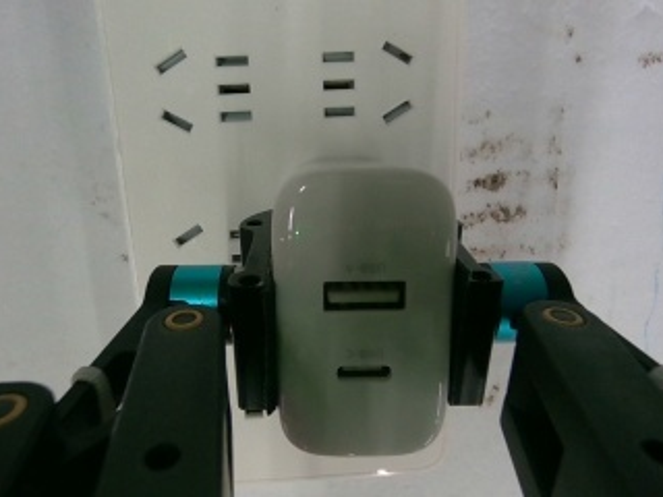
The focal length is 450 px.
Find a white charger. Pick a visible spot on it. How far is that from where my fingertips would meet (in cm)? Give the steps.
Where the fingertips would meet: pixel (337, 282), depth: about 11.2 cm
White charger: pixel (365, 232), depth: about 8.3 cm
Forward = object depth - fingertip depth = 8.3 - 11.2 = -2.9 cm
Right of the fingertips: about 0.3 cm
Down from the fingertips: about -1.1 cm
Straight-line distance = sqrt(forward^2 + right^2 + down^2) = sqrt((-2.9)^2 + 0.3^2 + (-1.1)^2) = 3.1 cm
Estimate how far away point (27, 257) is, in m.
0.14
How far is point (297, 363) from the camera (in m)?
0.09
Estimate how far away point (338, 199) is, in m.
0.08
